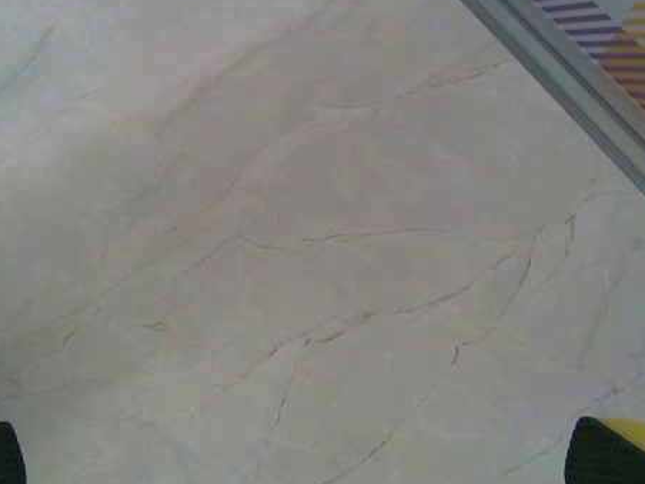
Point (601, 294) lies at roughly 0.290 metres from the camera.
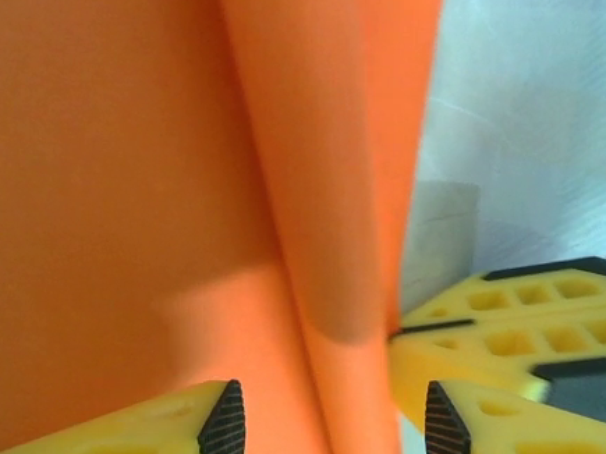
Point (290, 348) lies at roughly 0.118 metres from the camera.
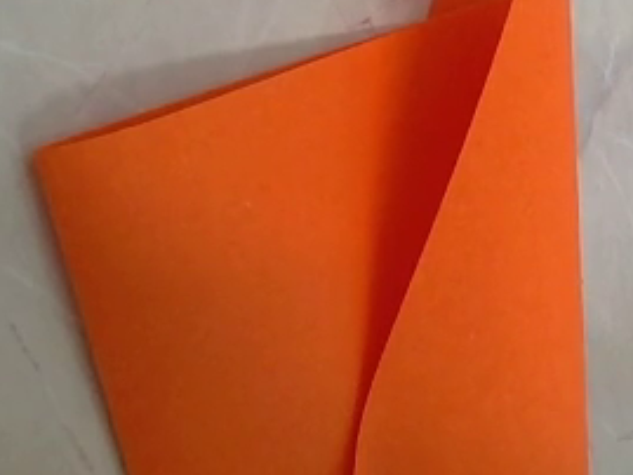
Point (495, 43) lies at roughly 0.106 metres from the camera.
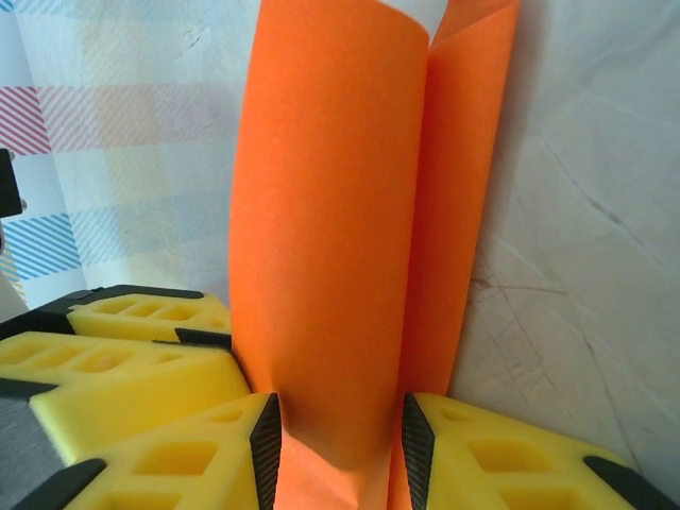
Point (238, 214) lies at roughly 0.087 metres from the camera.
